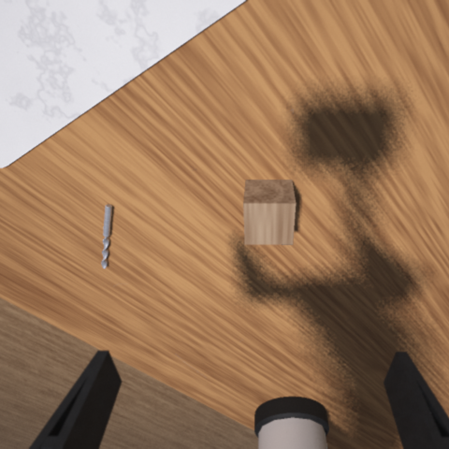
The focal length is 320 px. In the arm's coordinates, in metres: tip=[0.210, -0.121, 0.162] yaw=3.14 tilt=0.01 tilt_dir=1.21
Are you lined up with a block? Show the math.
Block: at (268, 212)
Where the gripper would land: (257, 178)
Offset right in the picture ≈ 0.007 m
Offset up in the picture ≈ -0.007 m
Picture right, in the arm's axes = (cos(yaw), sin(yaw)) = (cos(3.14), sin(3.14)) = (-1.000, 0.002)
Picture up, in the arm's axes = (-sin(yaw), cos(yaw)) = (-0.002, -1.000)
Move = offset right · picture right + offset up · picture up = 0.007 · (-1.000, 0.002) + (-0.007) · (-0.002, -1.000) = (-0.007, 0.007) m
Goal = tip + move = (0.210, -0.121) + (-0.007, 0.007) = (0.203, -0.114) m
Distance to move = √((-0.007)² + 0.007²) = 0.010 m
Lined up (within 0.02 m)? 0.010 < 0.02, so yes
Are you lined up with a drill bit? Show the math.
Drill bit: at (107, 233)
Where the gripper would land: (257, 178)
Offset right in the picture ≈ -0.110 m
Offset up in the picture ≈ -0.043 m
Picture right, in the arm's axes = (cos(yaw), sin(yaw)) = (cos(3.14), sin(3.14)) = (-1.000, 0.002)
Picture up, in the arm's axes = (-sin(yaw), cos(yaw)) = (-0.002, -1.000)
Move = offset right · picture right + offset up · picture up = -0.110 · (-1.000, 0.002) + (-0.043) · (-0.002, -1.000) = (0.110, 0.043) m
Goal = tip + move = (0.210, -0.121) + (0.110, 0.043) = (0.320, -0.078) m
Distance to move = √(0.110² + 0.043²) = 0.118 m
Lined up (within 0.02 m)? 0.118 ≥ 0.02, so no
